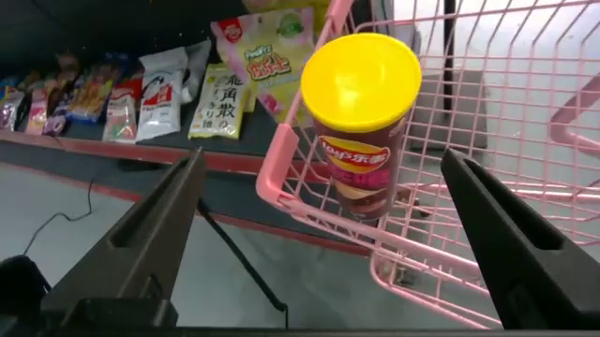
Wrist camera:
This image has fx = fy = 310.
Q: For this image, determine the depth of the point at (40, 131).
A: 937 millimeters
Q: For this image, determine the depth of the point at (126, 278).
A: 65 millimeters
Q: For this image, determine the depth of the point at (172, 88).
A: 694 millimeters
Q: For this image, determine the depth of the point at (459, 317).
A: 676 millimeters
